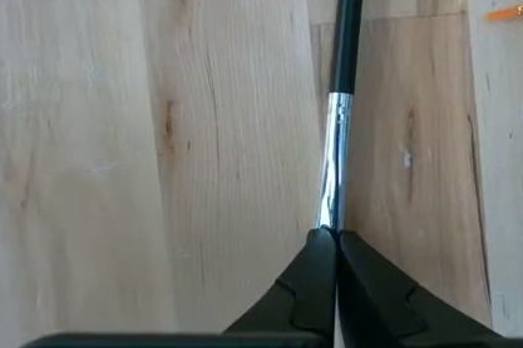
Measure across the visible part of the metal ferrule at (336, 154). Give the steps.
Physical span ≈ 3.4 cm
Edges: (329, 229), (342, 94)
Apparent span = sqrt((342 - 329)^2 + (229 - 94)^2) = 136 px
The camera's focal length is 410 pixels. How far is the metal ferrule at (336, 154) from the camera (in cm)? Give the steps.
Distance from the camera = focal length * physical span / apparent span = 410 * 3.4 / 136 = 10.2 cm
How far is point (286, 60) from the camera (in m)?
0.10
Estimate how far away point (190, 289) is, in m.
0.10
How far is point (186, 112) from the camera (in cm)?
10.1
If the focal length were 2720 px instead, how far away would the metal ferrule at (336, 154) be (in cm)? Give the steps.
Distance from the camera = focal length * physical span / apparent span = 2720 * 3.4 / 136 = 68.0 cm
